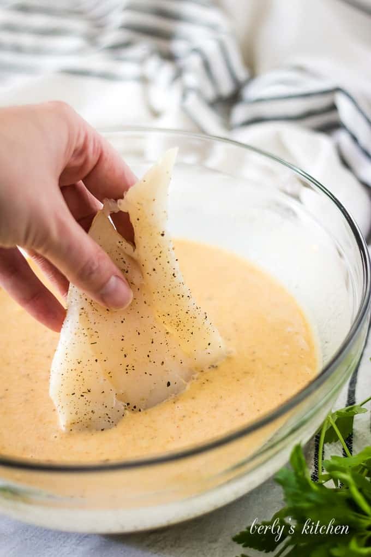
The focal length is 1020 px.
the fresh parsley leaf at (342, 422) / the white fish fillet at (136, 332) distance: 11.6 centimeters
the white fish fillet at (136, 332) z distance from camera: 51.5 centimeters
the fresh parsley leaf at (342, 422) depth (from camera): 52.6 centimeters
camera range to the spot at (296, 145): 77.0 centimeters
